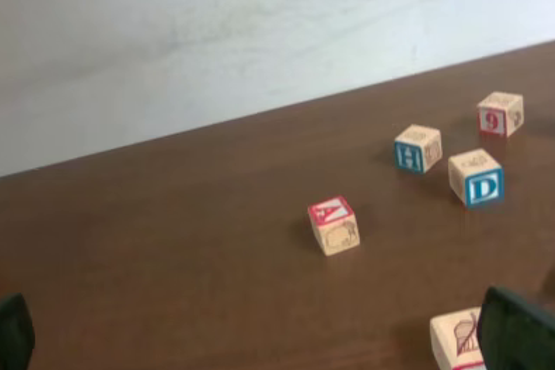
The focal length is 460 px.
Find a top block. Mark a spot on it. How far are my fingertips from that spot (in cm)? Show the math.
Where the fingertips would meet: at (253, 314), depth ~ 9.5 cm
Top block: at (502, 114), depth ~ 42.0 cm
Forward = object depth - fingertip depth = 42.0 - 9.5 = 32.5 cm
Right of the fingertips ~ 22.7 cm
Down from the fingertips ~ -6.9 cm
Total distance = sqrt(forward**2 + right**2 + down**2) = sqrt(32.5**2 + 22.7**2 + (-6.9)**2) = 40.2 cm
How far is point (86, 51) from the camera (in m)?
0.600
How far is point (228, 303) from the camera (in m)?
0.347
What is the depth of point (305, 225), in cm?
40.0
